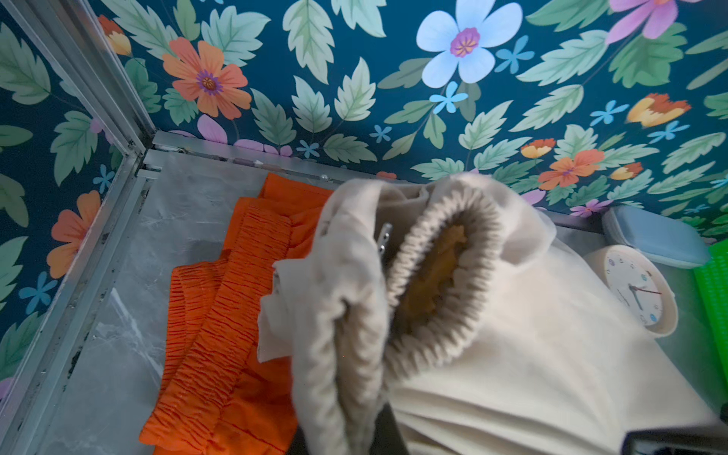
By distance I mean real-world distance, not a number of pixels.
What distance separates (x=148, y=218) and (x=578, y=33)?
17.98 inches

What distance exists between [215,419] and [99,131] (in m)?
0.333

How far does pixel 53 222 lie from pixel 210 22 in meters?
0.250

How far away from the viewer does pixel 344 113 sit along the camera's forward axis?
0.307 m

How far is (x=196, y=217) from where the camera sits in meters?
0.294

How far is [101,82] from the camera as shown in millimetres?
268

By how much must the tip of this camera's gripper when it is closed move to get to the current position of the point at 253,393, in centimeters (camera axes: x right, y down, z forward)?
(-8.1, 8.1, 12.6)

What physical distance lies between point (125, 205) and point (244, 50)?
0.708 ft

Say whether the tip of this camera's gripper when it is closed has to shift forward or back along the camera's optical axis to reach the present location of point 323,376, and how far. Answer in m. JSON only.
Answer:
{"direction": "back", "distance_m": 0.034}

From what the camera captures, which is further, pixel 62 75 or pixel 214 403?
pixel 62 75

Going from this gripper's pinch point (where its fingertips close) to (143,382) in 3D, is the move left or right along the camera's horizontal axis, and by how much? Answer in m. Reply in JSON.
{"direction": "left", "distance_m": 0.184}

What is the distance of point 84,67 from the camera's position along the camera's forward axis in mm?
251

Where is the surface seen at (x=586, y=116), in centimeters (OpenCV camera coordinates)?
(27.9, -12.5, 29.9)

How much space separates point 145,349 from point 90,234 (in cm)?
16.8

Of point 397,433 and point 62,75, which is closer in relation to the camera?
point 397,433

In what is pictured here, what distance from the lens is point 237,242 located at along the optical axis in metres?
0.242

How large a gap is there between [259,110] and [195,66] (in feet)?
0.235

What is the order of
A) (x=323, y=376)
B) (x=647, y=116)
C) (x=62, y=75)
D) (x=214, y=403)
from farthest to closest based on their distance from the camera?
(x=647, y=116) > (x=62, y=75) > (x=214, y=403) > (x=323, y=376)

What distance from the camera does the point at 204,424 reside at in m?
0.196

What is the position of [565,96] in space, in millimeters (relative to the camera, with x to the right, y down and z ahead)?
(238, -138, 278)

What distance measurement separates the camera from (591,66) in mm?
252

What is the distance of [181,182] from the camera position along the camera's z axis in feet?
0.997

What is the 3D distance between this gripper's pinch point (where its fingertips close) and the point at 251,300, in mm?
174

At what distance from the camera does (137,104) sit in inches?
12.07

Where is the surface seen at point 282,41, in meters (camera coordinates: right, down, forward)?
(-0.063, -0.168, 0.242)

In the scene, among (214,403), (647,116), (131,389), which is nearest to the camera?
(214,403)
